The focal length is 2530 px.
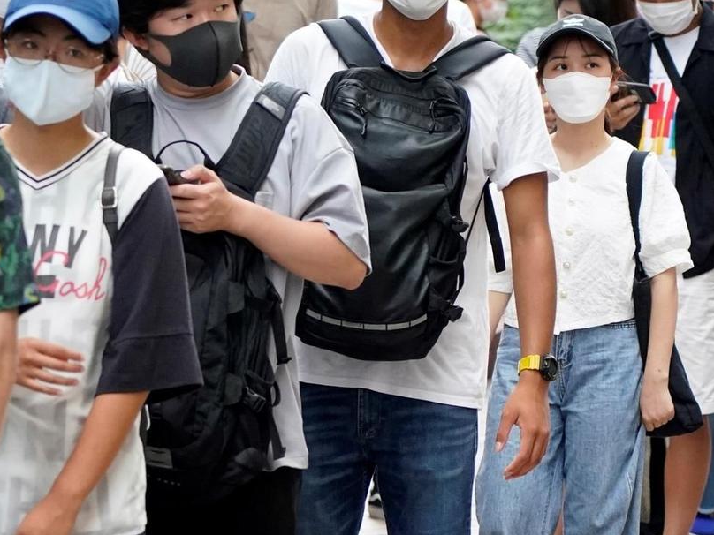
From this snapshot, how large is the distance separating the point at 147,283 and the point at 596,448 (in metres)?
2.62

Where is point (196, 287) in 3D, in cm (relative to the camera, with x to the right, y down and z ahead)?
(-29, 4, 462)

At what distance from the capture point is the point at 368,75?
5221 mm

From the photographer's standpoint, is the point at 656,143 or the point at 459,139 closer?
the point at 459,139

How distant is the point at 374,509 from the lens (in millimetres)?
9112

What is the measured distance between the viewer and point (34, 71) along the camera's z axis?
424 centimetres

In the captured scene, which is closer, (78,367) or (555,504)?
(78,367)

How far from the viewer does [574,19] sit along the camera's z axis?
684cm

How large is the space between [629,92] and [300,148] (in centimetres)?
275

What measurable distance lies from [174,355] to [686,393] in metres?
2.98

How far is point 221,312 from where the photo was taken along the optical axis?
4.62 m

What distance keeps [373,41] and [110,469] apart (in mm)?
1414

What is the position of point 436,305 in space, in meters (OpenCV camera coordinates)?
(0.16, 0.08, 5.10)

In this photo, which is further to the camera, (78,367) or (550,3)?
(550,3)

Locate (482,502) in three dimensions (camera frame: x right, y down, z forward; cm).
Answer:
(32, 60, 648)

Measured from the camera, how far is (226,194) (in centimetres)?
452

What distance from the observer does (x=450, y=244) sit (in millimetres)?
5143

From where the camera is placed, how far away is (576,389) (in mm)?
6704

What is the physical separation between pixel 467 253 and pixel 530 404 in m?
0.38

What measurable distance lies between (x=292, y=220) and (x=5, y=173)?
1.00 meters

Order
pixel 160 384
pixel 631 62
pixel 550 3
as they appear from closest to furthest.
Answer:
pixel 160 384 < pixel 631 62 < pixel 550 3

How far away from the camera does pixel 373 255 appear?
508 cm

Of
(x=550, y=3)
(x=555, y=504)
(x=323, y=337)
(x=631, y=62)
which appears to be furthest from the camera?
(x=550, y=3)
